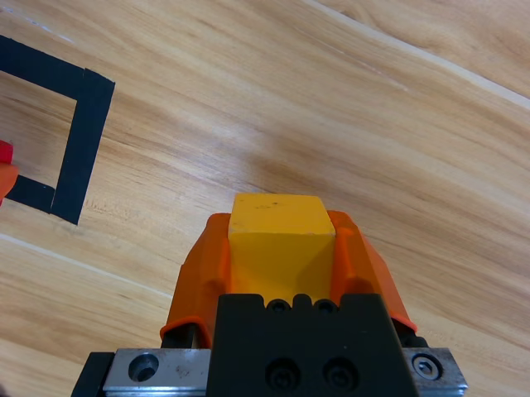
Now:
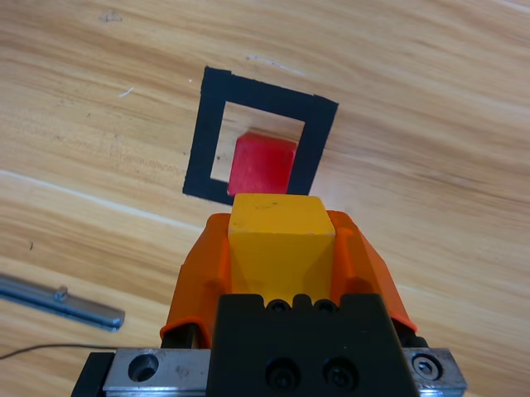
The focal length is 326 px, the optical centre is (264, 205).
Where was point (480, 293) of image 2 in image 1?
hidden
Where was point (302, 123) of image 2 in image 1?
[74, 102]
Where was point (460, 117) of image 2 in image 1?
[253, 117]
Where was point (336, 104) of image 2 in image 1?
[113, 84]
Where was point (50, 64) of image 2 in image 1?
out of view
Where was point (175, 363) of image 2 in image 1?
on the gripper
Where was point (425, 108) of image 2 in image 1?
[214, 101]
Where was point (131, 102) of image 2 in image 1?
out of view
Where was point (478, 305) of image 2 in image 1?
hidden
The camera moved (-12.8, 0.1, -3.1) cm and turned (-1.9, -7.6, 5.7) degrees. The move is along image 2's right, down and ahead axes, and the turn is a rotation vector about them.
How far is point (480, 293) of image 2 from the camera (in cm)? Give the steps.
In image 1: hidden, so can't triangulate
Depth by eye ≈ 27.7 cm
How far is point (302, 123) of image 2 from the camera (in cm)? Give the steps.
In image 1: (74, 102)
Lens distortion: small
With the camera's turn undone = (74, 102) rotated by (1.9, 7.6, -5.7) degrees = (118, 114)
Disparity in x = 118 − 302 = -184 px
Pixels from centre = 118 − 264 = -146 px
Depth = (focal length × move right − pixels from centre × move ahead) ÷ disparity = (326 × (-12.8) − (-146) × (-3.1)) ÷ (-184) = (-4172.8 − 452.6) ÷ (-184) = -4625.4 ÷ (-184) = 25.1 cm
